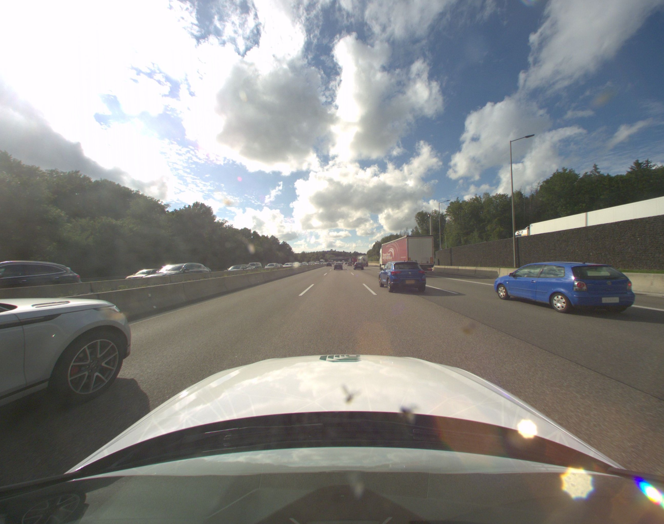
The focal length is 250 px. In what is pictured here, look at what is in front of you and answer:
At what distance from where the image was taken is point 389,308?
8029mm

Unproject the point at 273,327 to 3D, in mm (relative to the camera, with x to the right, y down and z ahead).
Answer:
(-1443, 1530, 5706)

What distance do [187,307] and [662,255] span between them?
893 inches

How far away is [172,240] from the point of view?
2190 inches

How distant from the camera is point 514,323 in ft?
19.1

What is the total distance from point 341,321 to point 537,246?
883 inches

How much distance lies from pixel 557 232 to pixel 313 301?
20.3 metres

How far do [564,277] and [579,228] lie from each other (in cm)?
1489

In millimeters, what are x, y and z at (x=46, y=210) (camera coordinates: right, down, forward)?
(-34444, -5889, 29503)

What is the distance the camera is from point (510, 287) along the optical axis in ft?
29.7

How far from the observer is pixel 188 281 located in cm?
1048

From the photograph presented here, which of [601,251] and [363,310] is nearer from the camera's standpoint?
[363,310]

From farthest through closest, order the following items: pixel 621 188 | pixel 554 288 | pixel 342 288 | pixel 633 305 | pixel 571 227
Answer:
pixel 621 188 → pixel 571 227 → pixel 342 288 → pixel 554 288 → pixel 633 305

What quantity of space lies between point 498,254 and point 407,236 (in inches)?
425

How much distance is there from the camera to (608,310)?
5.79m

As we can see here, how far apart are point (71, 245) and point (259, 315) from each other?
3980 cm

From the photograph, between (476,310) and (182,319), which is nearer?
(182,319)

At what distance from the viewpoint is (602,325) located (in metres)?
5.61

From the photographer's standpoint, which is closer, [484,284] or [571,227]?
[484,284]

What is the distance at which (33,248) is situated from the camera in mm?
28061

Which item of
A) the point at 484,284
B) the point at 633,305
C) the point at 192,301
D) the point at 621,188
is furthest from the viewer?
the point at 621,188

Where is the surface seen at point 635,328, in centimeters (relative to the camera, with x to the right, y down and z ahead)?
(641, 143, 532)

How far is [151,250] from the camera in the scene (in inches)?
1729
